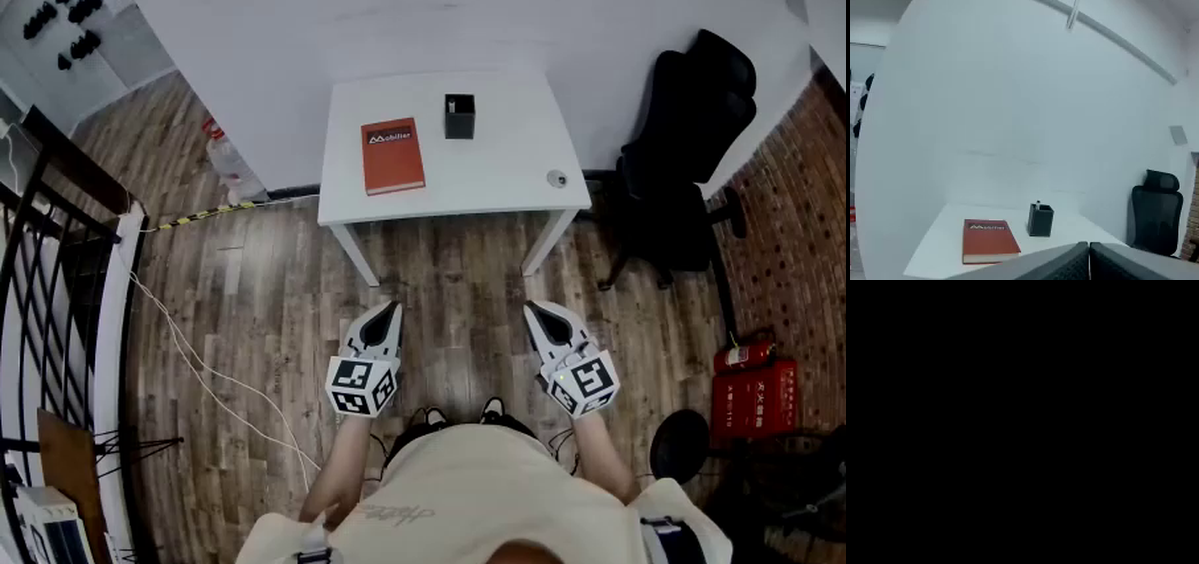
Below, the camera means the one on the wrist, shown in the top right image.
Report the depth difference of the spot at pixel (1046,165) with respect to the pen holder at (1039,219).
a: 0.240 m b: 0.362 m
b
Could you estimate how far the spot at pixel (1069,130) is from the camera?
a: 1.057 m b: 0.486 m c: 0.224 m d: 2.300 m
a
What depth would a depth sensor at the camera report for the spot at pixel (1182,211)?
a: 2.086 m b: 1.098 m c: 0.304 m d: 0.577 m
b
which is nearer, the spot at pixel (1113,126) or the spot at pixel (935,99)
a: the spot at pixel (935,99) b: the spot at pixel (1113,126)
a
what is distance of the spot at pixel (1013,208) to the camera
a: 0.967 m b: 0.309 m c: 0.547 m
a
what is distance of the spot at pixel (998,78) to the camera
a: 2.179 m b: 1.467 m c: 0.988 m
c
